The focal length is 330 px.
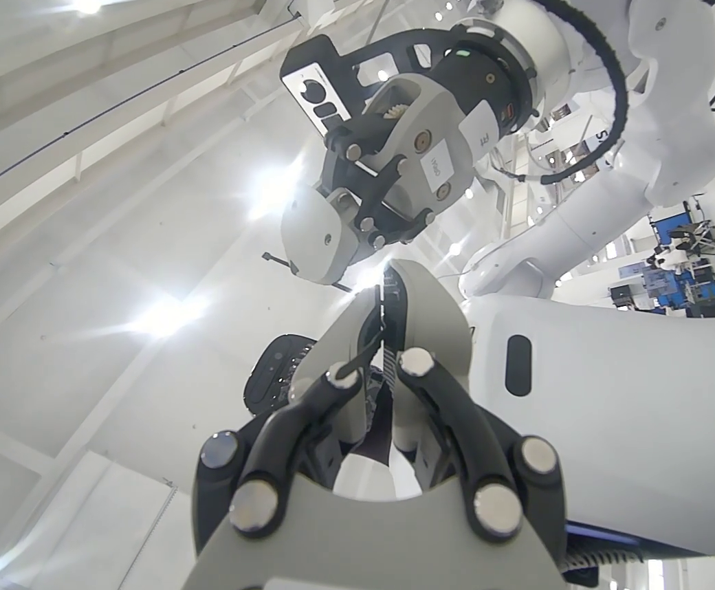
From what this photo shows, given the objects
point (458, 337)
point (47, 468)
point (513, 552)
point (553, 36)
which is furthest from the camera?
point (47, 468)

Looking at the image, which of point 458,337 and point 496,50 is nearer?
point 458,337

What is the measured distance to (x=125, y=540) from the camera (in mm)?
3863

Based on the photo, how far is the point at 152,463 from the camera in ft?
13.432

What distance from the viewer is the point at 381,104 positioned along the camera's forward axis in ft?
0.555

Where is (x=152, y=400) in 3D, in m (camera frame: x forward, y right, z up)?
(4.141, -2.540, -1.327)

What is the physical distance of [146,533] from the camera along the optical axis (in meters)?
3.972

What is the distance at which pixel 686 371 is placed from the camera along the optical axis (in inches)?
10.04

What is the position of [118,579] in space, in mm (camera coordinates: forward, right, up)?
(3738, -2850, -3394)

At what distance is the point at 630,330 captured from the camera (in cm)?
30.5

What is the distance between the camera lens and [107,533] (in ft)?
12.445

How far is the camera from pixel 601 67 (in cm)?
17.5

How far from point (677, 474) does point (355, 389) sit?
11.91 inches

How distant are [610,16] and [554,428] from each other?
0.964 feet

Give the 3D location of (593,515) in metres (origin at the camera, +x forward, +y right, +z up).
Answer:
(0.247, 0.190, -0.177)

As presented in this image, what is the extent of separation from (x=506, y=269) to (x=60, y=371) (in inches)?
194.69

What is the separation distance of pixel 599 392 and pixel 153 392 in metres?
4.881

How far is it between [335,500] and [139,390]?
4.969 meters

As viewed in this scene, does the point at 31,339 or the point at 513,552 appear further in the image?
the point at 31,339

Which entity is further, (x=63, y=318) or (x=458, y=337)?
(x=63, y=318)

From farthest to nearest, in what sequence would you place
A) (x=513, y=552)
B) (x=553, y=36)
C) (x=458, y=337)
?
(x=553, y=36) → (x=458, y=337) → (x=513, y=552)

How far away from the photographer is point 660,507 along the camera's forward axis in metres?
0.230

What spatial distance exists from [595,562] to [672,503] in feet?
0.295
